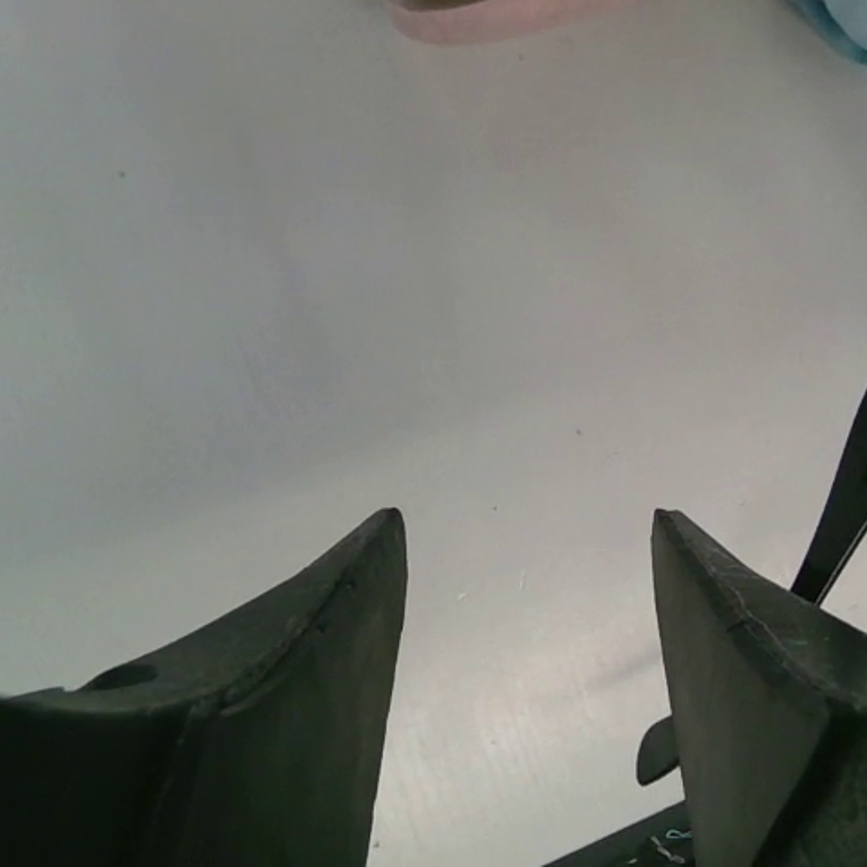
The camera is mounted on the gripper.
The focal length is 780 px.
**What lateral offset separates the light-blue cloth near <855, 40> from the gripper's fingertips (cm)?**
About 11.1 cm to the right, I think.

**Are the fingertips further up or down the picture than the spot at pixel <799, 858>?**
In the picture, the fingertips appear further up.

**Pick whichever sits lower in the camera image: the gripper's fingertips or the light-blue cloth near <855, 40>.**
In the camera image, the gripper's fingertips appear lower than the light-blue cloth near <855, 40>.

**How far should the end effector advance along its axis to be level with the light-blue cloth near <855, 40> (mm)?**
Around 190 mm forward.

